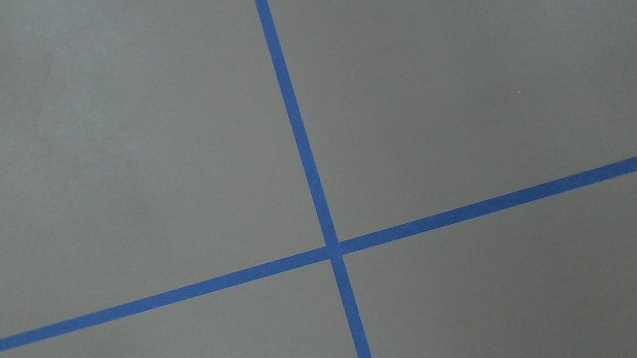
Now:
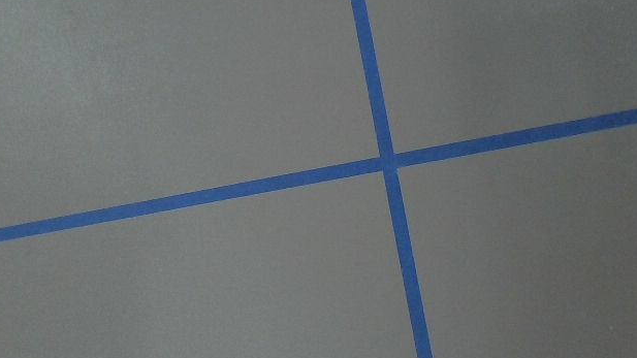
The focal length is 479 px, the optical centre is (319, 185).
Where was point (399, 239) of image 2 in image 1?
[350, 321]
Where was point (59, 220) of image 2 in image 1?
[46, 328]
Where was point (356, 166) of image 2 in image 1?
[306, 256]
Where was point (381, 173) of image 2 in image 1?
[329, 261]
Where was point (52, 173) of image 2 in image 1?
[37, 286]
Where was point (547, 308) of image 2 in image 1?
out of view
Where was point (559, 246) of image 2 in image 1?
[496, 314]
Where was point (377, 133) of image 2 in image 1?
[321, 225]
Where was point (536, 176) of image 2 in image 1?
[468, 252]
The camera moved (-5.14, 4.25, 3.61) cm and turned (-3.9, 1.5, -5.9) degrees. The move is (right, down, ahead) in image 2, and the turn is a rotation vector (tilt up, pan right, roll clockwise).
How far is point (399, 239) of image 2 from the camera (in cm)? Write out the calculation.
Same point in image 1: (350, 321)
Lens distortion: small
Corrected for the turn = (350, 321) rotated by (3.9, -1.5, 5.9) degrees = (325, 288)
Parallax in x = 325 - 399 = -74 px
Pixels from centre = 325 - 319 = 6 px
Depth = (focal length * move right - pixels from centre * move ahead) / parallax = (479 * (-5.14) - 6 * 3.61) / (-74) = (-2462.06 - 21.66) / (-74) = -2483.72 / (-74) = 33.6 cm
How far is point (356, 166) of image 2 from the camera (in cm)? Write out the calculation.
Same point in image 1: (306, 256)
Lens distortion: small
Corrected for the turn = (306, 256) rotated by (3.9, -1.5, 5.9) degrees = (288, 221)
Parallax in x = 288 - 356 = -68 px
Pixels from centre = 288 - 319 = -31 px
Depth = (focal length * move right - pixels from centre * move ahead) / parallax = (479 * (-5.14) - (-31) * 3.61) / (-68) = (-2462.06 - (-111.91)) / (-68) = -2350.15 / (-68) = 34.6 cm
